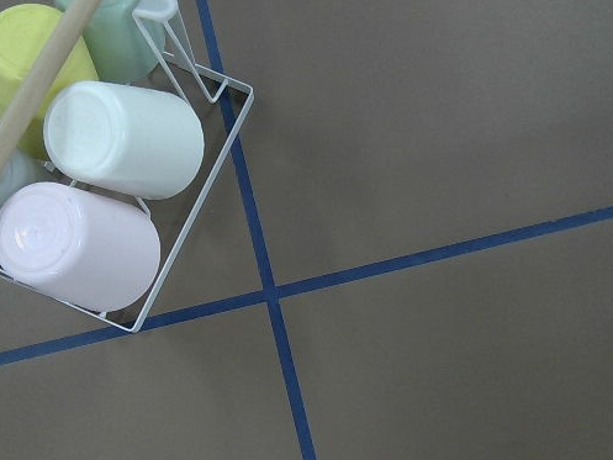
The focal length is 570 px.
**What depth would a depth sensor at the camera report for the spot at 491,445 (inches)?**
Around 16.9 in.

**For this image, determine the depth of the spot at 338,84. (Unit: inches)**
Around 19.8 in.

**If I'm looking through this camera, how far away is the spot at 350,141 (inches)?**
Around 19.3 in.

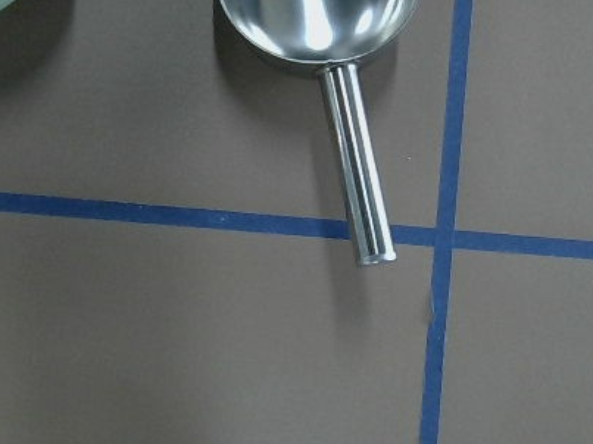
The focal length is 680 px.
**What depth would a depth sensor at the camera report for the spot at 346,102 (inches)?**
Around 12.3 in.

**For this image, determine the depth of the spot at 431,199. (Unit: inches)**
Around 14.3 in.

**If I'm looking through this camera, how far away is the spot at 398,59 (inches)?**
Around 14.3 in.

